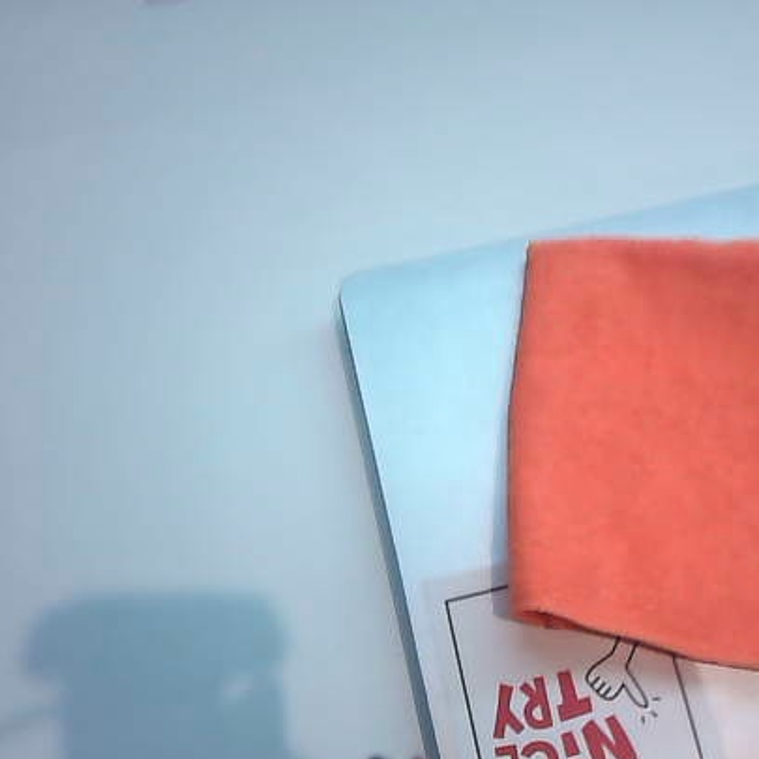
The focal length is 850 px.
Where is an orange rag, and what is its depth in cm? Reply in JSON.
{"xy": [726, 452], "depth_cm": 31.0}
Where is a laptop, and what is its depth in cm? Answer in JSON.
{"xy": [428, 358], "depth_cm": 33.8}
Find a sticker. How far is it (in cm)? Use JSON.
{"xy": [566, 709], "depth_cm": 30.0}
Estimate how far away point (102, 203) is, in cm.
38.4
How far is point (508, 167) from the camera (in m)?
0.392
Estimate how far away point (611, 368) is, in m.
0.318
